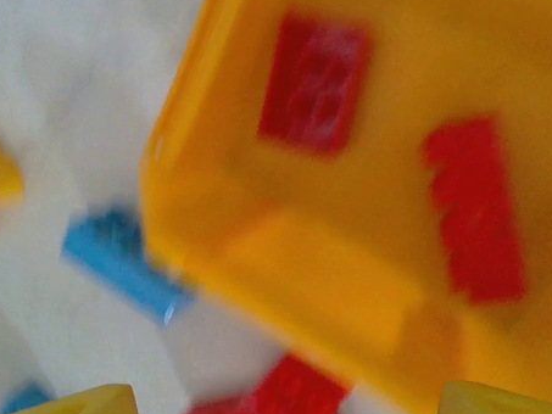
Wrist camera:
(1) In an unmirrored copy of the camera image, which side of the red lego near (x=321, y=60) would the blue brick near (x=104, y=242) appear on: left or right? Return JSON.
Solution: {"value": "left"}
(2) Treating the picture as a map oriented with north at the top, which is further south: the red lego near (x=321, y=60) or the blue brick near (x=104, y=242)? Return JSON.
Solution: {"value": "the blue brick"}
(3) Relative to the blue brick near (x=104, y=242), is the camera's pointing error a leftward one? Return JSON.
Solution: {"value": "no"}
(4) A graduated filter darkens the photo progressively toward its top edge. Which of the blue brick near (x=104, y=242) or the red lego near (x=321, y=60) gets darkened more? Return JSON.
Solution: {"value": "the red lego"}
